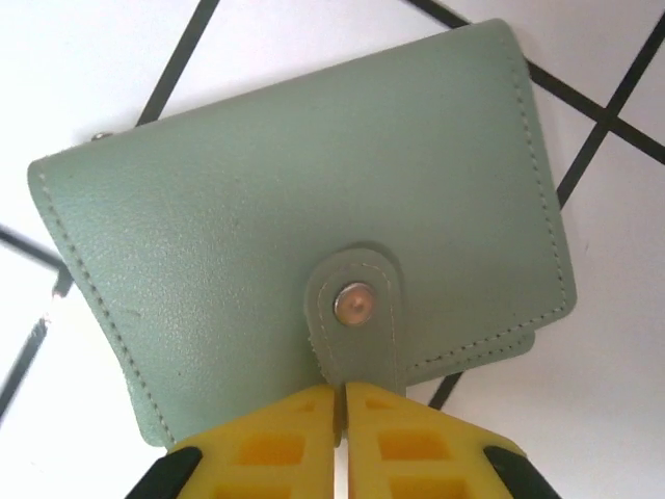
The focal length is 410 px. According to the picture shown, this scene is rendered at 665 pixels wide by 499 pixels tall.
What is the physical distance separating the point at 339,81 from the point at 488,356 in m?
0.073

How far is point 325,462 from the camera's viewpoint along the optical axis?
0.197 ft

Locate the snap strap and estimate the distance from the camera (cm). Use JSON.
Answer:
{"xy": [353, 312], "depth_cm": 8.8}

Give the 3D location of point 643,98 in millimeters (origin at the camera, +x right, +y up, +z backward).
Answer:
(80, 40, -104)

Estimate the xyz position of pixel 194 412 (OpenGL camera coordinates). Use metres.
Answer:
(-0.031, -0.036, -0.092)

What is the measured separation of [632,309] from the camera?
110mm

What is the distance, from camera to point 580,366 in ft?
0.364

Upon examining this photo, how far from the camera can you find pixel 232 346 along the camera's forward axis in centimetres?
9.0

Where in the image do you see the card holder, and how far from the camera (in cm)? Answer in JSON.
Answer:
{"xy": [301, 208], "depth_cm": 8.8}

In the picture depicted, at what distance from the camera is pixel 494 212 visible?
0.306 feet

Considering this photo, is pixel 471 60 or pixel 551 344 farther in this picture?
pixel 551 344

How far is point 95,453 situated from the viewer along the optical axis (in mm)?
107

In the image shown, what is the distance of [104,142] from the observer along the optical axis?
0.278 ft

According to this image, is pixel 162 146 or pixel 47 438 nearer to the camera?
pixel 162 146

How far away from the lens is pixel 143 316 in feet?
0.290

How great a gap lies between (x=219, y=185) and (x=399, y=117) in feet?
0.134
